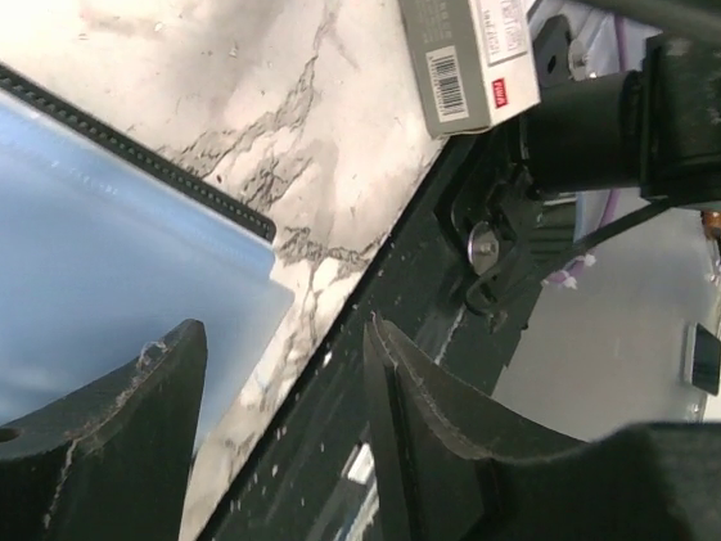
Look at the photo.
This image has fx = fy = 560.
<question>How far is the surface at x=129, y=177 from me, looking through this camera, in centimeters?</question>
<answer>About 15.2cm from the camera.</answer>
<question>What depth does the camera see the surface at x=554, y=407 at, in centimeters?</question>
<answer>About 38.8cm.</answer>
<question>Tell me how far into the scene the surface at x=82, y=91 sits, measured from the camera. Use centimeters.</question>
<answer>15.0cm from the camera.</answer>
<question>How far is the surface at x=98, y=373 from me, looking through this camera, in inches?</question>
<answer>That's 5.8in.</answer>
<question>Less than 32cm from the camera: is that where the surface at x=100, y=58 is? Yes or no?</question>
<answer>yes</answer>
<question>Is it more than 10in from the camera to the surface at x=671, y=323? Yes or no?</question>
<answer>yes</answer>
